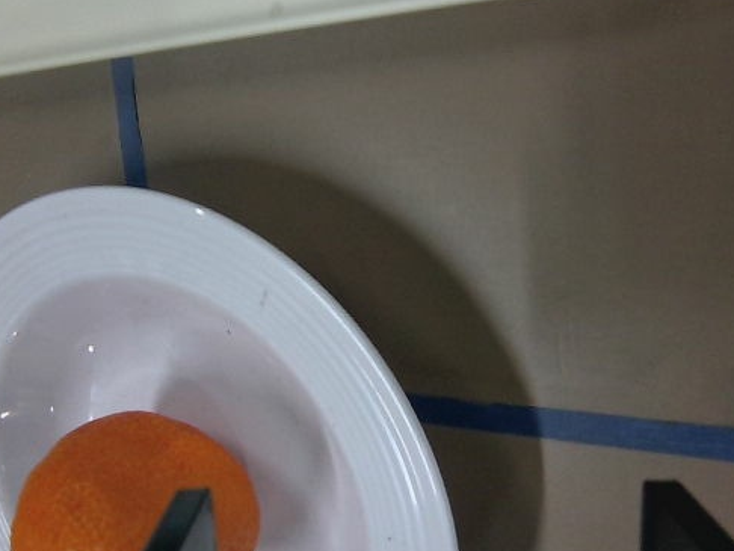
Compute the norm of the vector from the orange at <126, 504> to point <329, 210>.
10.6 cm
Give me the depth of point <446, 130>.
20.1 cm
